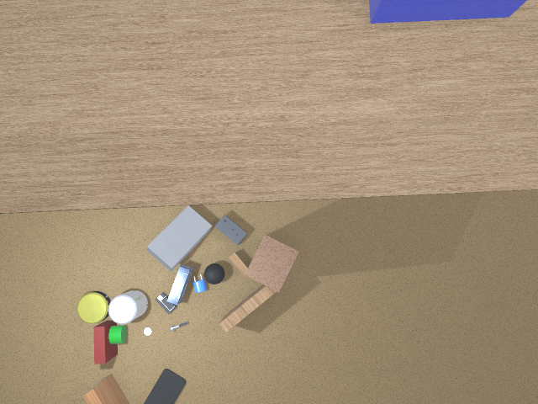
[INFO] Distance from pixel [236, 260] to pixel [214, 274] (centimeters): 7.1
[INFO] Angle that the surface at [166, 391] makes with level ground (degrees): 0
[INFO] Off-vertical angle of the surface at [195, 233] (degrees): 67
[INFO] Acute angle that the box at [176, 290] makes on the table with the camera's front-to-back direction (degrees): 24
